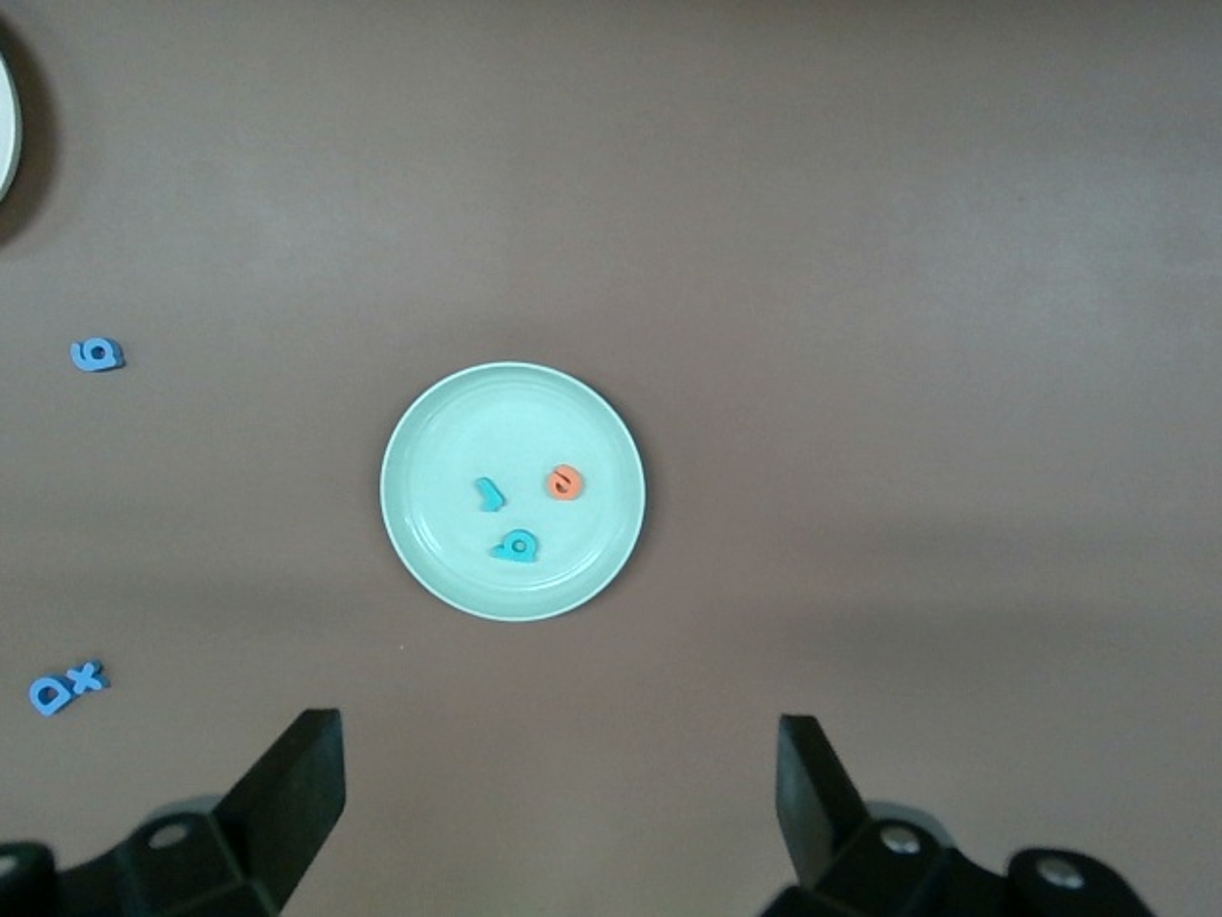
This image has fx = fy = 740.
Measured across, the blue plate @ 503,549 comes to 19.9 cm.
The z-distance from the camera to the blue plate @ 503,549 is 58.0 cm.
